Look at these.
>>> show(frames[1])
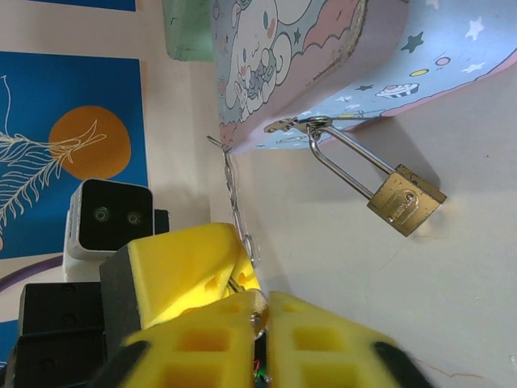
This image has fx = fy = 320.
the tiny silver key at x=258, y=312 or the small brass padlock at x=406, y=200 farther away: the small brass padlock
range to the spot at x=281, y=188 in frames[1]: 328 millimeters
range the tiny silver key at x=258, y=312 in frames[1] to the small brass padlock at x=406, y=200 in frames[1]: 101 millimeters
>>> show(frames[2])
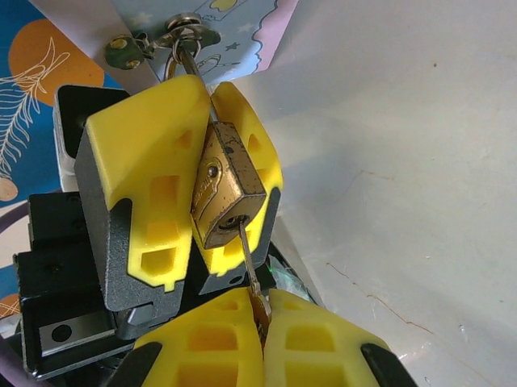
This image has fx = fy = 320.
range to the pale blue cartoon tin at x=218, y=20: 109 millimeters
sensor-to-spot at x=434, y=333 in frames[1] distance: 159 millimeters
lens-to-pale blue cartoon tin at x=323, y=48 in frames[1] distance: 104 millimeters
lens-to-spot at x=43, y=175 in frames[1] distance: 653 millimeters
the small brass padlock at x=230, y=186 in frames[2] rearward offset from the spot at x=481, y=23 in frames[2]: 21 millimeters
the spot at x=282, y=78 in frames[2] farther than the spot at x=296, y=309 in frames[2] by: 90 millimeters
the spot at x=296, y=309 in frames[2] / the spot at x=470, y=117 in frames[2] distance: 60 millimeters
